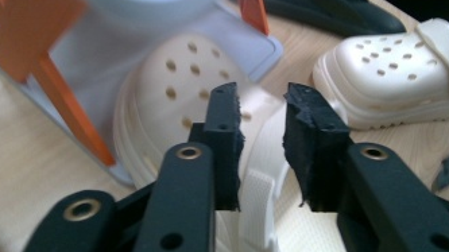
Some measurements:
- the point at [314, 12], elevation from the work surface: 1.0 inches.
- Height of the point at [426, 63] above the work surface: 3.0 inches.
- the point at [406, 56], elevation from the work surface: 2.7 inches.
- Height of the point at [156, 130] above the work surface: 2.2 inches.
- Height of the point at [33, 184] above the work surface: 0.0 inches.
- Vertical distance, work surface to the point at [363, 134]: 0.0 inches.
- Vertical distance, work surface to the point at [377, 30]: 1.0 inches.
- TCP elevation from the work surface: 5.6 inches.
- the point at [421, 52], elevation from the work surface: 3.0 inches.
